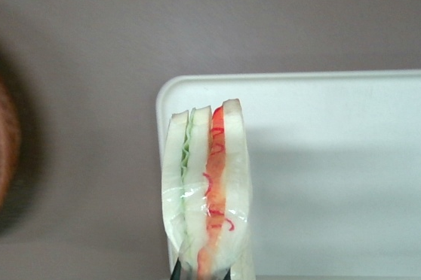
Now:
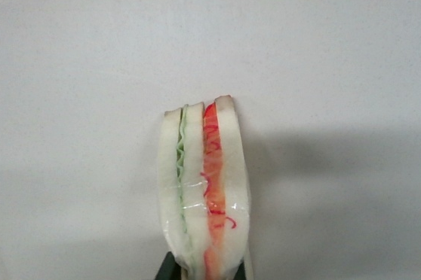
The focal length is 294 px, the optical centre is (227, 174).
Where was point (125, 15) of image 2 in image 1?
[298, 102]
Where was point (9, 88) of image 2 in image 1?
hidden
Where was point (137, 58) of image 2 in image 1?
[299, 125]
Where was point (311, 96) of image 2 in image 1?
[395, 158]
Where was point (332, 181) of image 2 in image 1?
[399, 207]
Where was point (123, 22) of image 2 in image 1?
[295, 106]
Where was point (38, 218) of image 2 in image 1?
hidden
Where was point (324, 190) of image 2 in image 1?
[393, 212]
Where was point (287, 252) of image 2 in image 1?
[364, 247]
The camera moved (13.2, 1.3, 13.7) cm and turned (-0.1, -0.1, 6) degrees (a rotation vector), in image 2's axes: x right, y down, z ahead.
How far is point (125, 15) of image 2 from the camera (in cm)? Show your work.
Same point in image 1: (298, 102)
Lens distortion: small
Without the rotation = (298, 102) rotated by (0.1, 0.1, -6) degrees = (291, 94)
Shift in x = 291 - 125 = 166 px
Pixels from centre = 291 - 227 = 64 px
Depth = (focal length × move right - pixels from centre × move ahead) / shift = (294 × 13.2 - 64 × 13.7) / 166 = (3880.8 - 876.8) / 166 = 3004 / 166 = 18.1 cm
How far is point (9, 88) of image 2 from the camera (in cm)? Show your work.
Same point in image 1: hidden, so can't triangulate
Depth ≈ 19.4 cm
